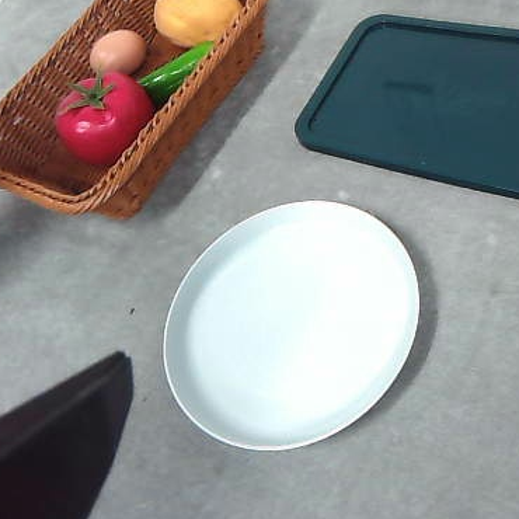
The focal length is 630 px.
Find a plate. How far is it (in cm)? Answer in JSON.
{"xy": [292, 323], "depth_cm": 44.7}
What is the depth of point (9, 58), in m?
0.752
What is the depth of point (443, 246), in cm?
45.4
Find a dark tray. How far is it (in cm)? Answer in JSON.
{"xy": [484, 107], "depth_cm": 51.1}
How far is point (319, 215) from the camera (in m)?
0.484
